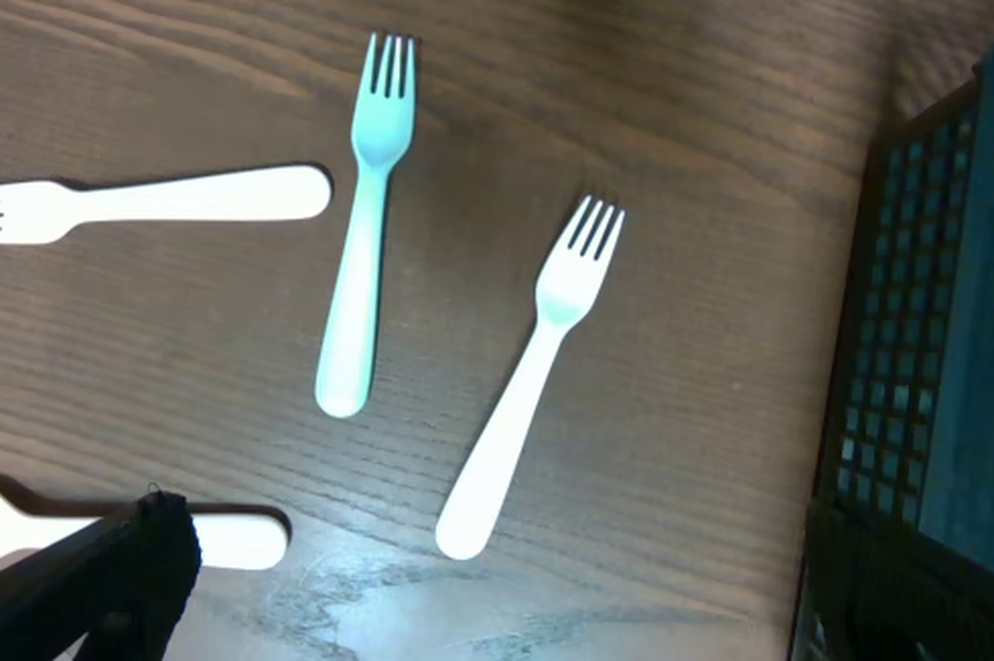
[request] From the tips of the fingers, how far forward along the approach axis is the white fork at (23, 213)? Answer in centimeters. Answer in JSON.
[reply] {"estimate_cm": 19.1}
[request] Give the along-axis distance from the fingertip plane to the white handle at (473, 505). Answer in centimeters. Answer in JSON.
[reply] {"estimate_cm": 14.2}
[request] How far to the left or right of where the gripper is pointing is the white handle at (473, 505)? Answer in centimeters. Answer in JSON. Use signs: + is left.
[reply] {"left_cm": 0.8}
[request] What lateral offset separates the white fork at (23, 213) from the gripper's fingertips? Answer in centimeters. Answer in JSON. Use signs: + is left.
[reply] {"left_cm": 19.9}
